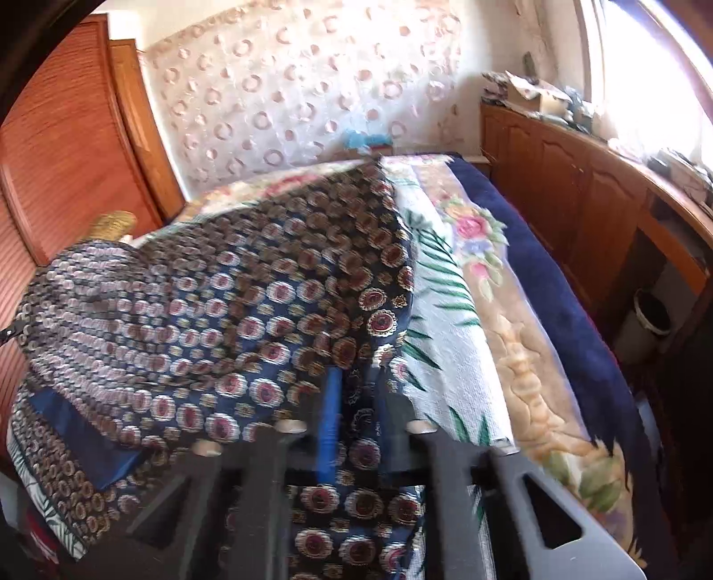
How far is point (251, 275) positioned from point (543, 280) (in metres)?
0.606

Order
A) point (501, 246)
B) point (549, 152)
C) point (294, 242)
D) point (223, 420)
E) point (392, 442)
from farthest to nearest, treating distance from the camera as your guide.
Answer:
point (549, 152) → point (501, 246) → point (294, 242) → point (223, 420) → point (392, 442)

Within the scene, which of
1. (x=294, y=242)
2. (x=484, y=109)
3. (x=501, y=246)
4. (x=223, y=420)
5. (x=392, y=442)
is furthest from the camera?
(x=484, y=109)

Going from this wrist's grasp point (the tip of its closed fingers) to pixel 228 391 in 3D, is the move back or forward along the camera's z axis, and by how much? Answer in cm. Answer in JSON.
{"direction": "forward", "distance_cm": 3.8}

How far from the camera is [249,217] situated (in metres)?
0.278

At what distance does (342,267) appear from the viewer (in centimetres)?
20.8

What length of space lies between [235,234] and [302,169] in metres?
1.200

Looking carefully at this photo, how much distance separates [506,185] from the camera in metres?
1.452

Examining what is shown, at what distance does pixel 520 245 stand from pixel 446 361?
0.629m

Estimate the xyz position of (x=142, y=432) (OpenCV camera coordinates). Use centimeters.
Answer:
(-16.0, 9.6, 14.4)

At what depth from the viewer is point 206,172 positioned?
182.8 cm

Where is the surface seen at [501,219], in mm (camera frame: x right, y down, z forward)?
(452, -260, 728)

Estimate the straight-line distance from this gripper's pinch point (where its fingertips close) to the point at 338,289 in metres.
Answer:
0.087

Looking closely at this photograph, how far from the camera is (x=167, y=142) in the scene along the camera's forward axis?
61.58 inches

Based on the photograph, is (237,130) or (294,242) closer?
(294,242)

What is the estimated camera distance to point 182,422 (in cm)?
15.3

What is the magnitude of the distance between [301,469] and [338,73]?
6.727 ft

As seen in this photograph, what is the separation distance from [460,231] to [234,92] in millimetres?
1871

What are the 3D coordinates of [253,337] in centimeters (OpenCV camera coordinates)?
(-7.6, 2.5, 19.7)

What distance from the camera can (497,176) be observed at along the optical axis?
1.535m

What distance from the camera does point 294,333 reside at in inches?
7.56

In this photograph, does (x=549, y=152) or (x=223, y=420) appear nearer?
(x=223, y=420)

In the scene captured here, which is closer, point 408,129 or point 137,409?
point 137,409

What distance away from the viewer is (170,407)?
0.160 metres

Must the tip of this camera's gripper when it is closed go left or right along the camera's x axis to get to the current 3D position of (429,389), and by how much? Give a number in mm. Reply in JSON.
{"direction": "right", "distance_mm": 46}

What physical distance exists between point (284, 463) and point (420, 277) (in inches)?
7.51

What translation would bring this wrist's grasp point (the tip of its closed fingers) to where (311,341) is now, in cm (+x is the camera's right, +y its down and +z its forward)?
(-3.0, -1.1, 5.6)
